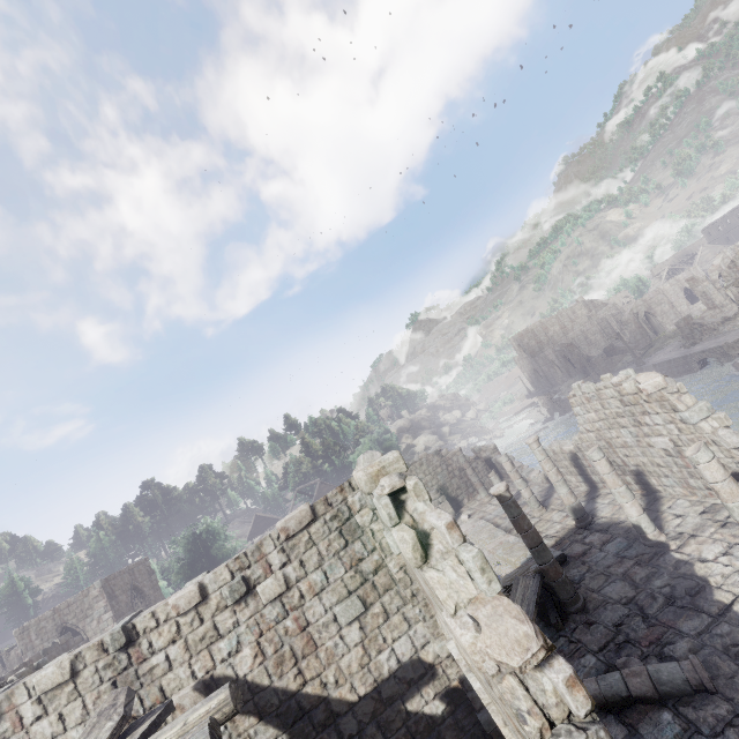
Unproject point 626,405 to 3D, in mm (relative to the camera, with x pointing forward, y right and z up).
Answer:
(13523, 9403, -1331)

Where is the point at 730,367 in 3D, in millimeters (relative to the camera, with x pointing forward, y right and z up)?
(31656, 30914, 148)

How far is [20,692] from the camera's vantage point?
6895mm

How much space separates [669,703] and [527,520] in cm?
475

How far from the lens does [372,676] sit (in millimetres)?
7457

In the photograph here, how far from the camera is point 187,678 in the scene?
7.17 metres

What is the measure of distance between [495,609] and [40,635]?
34620 millimetres

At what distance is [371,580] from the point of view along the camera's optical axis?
7941mm

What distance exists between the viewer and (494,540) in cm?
1789

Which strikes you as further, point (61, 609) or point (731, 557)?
point (61, 609)

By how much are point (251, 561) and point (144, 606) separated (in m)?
29.3

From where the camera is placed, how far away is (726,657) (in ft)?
24.7

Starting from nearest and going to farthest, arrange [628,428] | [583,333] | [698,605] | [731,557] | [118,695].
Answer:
[118,695], [698,605], [731,557], [628,428], [583,333]

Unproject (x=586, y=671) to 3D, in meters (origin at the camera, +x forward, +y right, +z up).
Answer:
(8.95, 5.24, -7.31)

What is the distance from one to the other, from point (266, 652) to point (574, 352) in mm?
63569

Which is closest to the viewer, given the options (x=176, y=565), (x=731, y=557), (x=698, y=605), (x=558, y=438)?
(x=698, y=605)

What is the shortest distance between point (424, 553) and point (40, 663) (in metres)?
11.7

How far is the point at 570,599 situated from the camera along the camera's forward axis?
35.9 feet

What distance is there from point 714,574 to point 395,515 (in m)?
10.1

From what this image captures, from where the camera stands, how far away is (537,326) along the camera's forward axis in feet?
250

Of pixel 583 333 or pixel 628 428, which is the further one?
pixel 583 333

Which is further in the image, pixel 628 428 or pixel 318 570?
pixel 628 428

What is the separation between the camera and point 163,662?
23.6 feet
